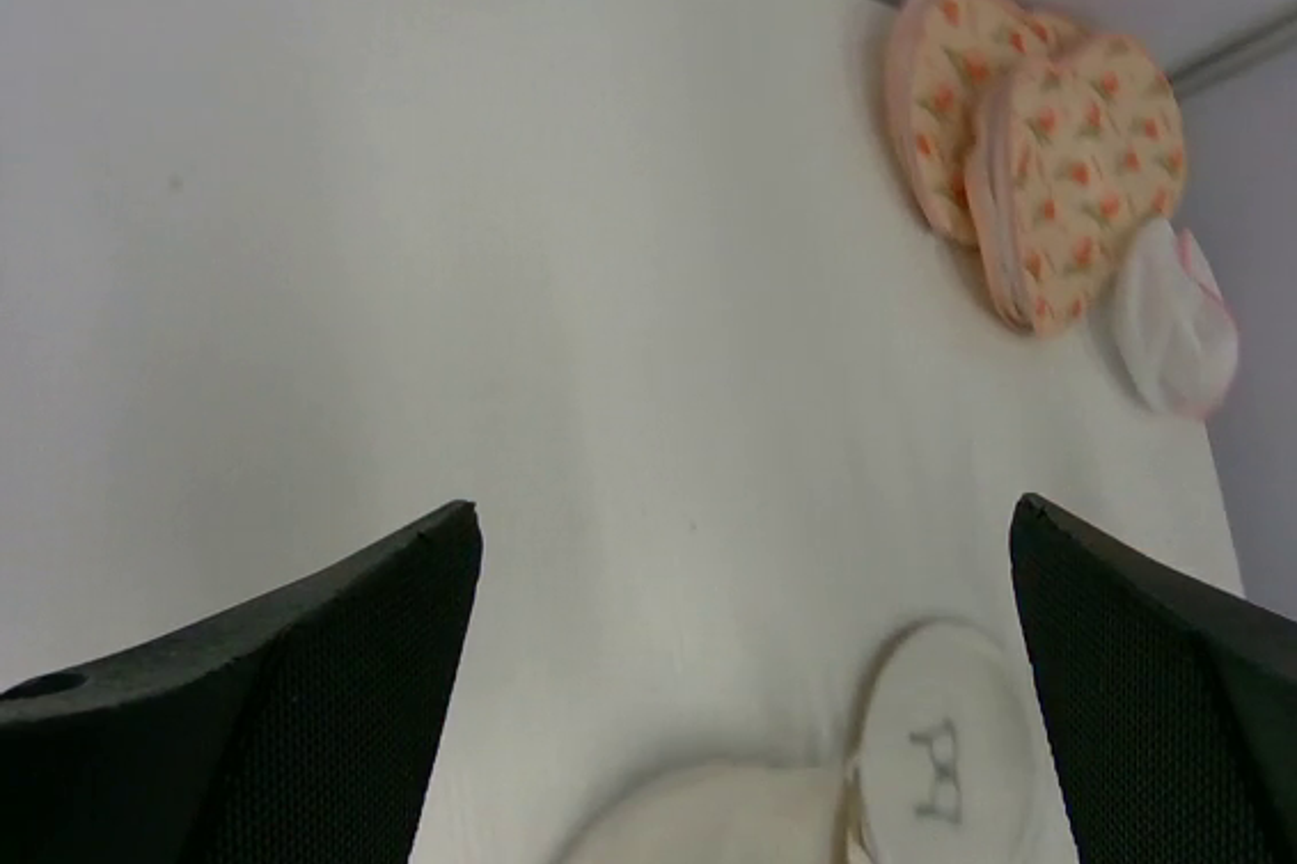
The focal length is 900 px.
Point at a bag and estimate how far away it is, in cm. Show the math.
Location: (1176, 328)
Edge pixels: (1118, 348), (1222, 301)
Apparent size = sqrt((1222 - 1118)^2 + (348 - 301)^2) = 114 px
True size ≈ 8.8 cm
Depth = focal length * true size / apparent size = 900 * 8.8 / 114 = 69.5 cm
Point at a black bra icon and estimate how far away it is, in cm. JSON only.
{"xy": [942, 768], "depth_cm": 50.7}
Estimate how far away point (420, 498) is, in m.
0.364
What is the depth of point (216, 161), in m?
0.346
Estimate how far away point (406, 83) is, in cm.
40.2
